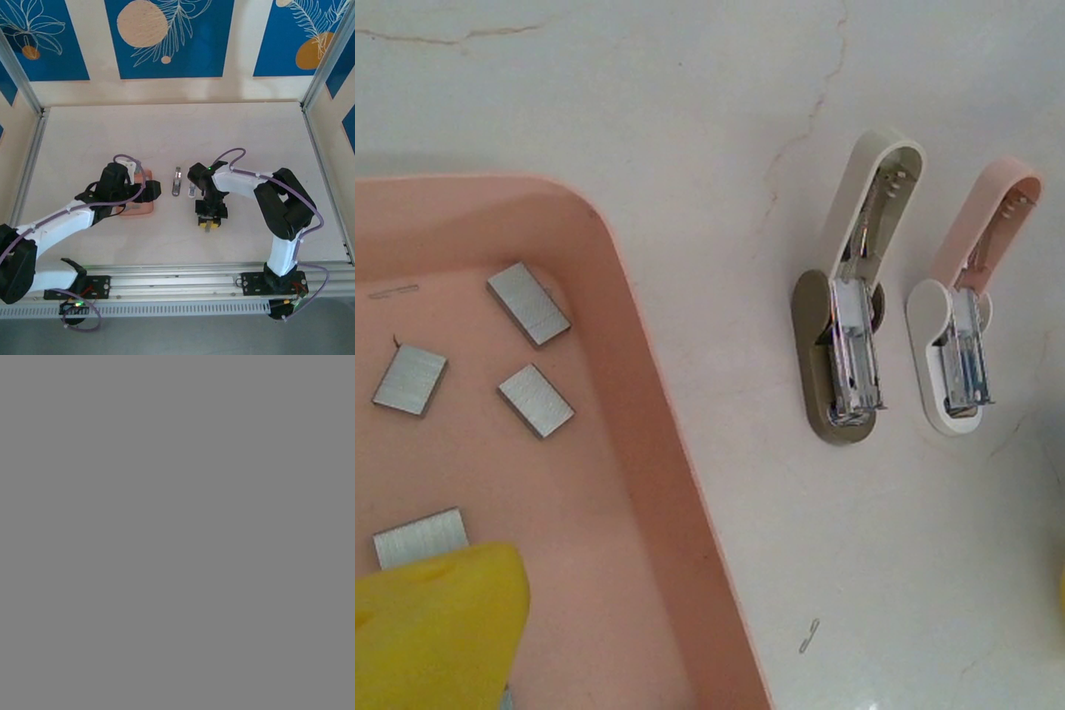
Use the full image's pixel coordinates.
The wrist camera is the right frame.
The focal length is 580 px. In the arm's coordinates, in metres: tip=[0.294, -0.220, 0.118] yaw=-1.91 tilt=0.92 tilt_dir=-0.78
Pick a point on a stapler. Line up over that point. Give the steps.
Stapler: at (850, 328)
Going straight down, the gripper lands at: (632, 572)
Gap right in the image ≈ 0.069 m
Gap up in the image ≈ 0.085 m
Image right, in the arm's axes = (cos(yaw), sin(yaw)) = (cos(-1.91), sin(-1.91)) = (-0.333, -0.943)
Image up, in the arm's axes = (-sin(yaw), cos(yaw)) = (0.943, -0.333)
Move = gap right × image right + gap up × image up = 0.069 × (-0.333, -0.943) + 0.085 × (0.943, -0.333) = (0.057, -0.093) m
Goal = tip + move = (0.294, -0.220) + (0.057, -0.093) = (0.351, -0.313) m
Length of the move = √(0.057² + (-0.093)²) = 0.109 m
Lined up before moving (within 0.02 m)? 0.109 ≥ 0.02, so no
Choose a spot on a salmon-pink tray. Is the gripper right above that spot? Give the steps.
Salmon-pink tray: at (629, 386)
Going straight down, the gripper lands at: (632, 572)
Gap right in the image ≈ -0.012 m
Gap up in the image ≈ 0.050 m
Image right, in the arm's axes = (cos(yaw), sin(yaw)) = (cos(-1.91), sin(-1.91)) = (-0.333, -0.943)
Image up, in the arm's axes = (-sin(yaw), cos(yaw)) = (0.943, -0.333)
Move = gap right × image right + gap up × image up = -0.012 × (-0.333, -0.943) + 0.050 × (0.943, -0.333) = (0.051, -0.005) m
Goal = tip + move = (0.294, -0.220) + (0.051, -0.005) = (0.345, -0.225) m
Length of the move = √(0.051² + (-0.005)²) = 0.051 m
Lined up (within 0.02 m)? 0.051 ≥ 0.02, so no
